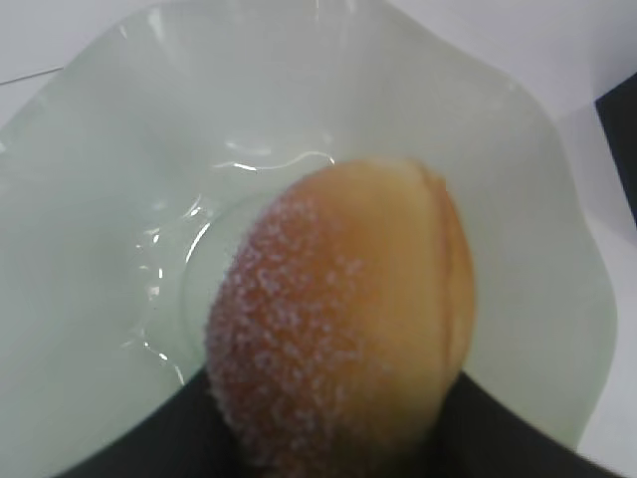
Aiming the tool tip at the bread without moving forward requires 0.1 cm to the right and 3.1 cm up.
